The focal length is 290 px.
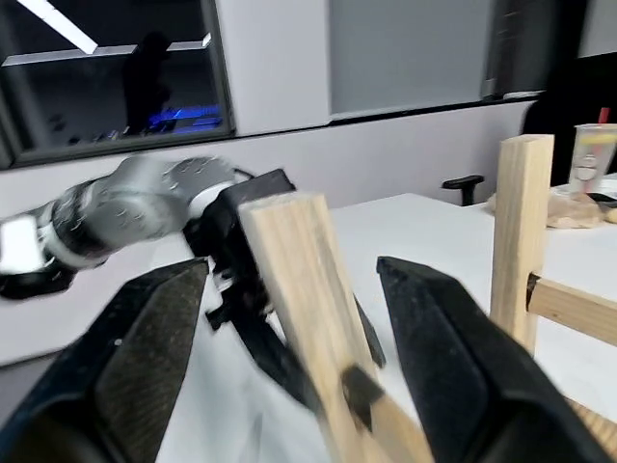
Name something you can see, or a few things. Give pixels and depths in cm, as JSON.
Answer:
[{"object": "held leg", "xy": [308, 290], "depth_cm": 12.5}]

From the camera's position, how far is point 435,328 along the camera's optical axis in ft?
0.215

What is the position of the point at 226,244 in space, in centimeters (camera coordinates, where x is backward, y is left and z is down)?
(-17.9, 4.8, -0.2)

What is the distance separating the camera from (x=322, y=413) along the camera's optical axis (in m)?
0.135

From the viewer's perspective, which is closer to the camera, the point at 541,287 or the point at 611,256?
the point at 541,287

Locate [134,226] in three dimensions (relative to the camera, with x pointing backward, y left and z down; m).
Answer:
(-0.226, 0.130, -0.017)

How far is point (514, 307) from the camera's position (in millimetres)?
187

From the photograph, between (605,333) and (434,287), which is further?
(605,333)

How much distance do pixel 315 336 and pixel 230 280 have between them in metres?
0.082

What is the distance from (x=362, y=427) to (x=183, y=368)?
0.099 metres

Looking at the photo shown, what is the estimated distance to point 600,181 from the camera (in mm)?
589

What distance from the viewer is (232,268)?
186 millimetres

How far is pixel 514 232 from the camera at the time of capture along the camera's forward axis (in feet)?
0.567

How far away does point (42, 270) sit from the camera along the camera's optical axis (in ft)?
0.782

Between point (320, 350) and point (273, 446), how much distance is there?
0.536 ft

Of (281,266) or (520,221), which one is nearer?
(281,266)

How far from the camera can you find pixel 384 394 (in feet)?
0.426

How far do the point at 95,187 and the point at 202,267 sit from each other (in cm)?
19.2
